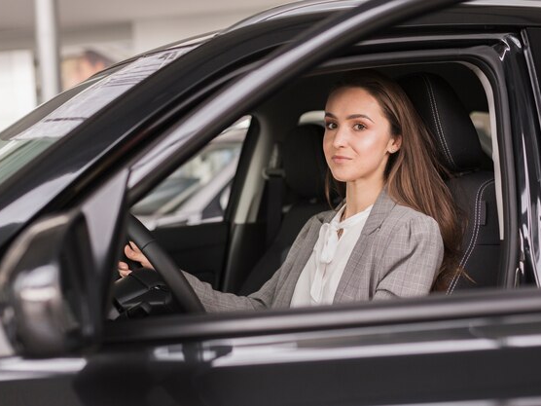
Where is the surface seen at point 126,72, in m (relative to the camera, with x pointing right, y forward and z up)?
(-0.30, 1.77, 0.27)

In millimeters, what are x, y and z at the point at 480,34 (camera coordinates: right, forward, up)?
(452, 1834, 363)

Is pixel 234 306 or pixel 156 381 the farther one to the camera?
pixel 234 306

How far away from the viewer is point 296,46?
1371mm

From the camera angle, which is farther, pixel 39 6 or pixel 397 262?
pixel 39 6

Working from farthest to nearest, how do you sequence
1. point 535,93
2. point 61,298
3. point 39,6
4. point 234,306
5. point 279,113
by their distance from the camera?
point 39,6, point 279,113, point 234,306, point 535,93, point 61,298

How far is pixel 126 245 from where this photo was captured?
2.03 meters

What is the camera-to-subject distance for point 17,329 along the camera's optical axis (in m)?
1.12

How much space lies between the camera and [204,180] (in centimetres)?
698

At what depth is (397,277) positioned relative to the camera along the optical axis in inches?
78.2

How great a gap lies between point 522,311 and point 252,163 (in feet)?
7.33

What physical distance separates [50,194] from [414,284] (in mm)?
954

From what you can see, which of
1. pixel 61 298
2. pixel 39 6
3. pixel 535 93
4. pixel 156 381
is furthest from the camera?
pixel 39 6

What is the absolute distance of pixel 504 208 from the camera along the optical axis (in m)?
1.86

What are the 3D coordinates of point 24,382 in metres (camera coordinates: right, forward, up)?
(-0.37, 1.27, -0.27)

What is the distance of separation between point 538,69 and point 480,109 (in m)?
0.99

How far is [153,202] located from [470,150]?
4.84 meters

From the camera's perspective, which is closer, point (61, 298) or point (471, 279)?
point (61, 298)

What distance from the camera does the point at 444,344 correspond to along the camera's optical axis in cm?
129

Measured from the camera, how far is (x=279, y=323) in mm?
1316

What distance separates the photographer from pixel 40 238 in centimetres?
112

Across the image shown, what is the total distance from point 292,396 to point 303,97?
1951 mm

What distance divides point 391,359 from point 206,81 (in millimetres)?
553
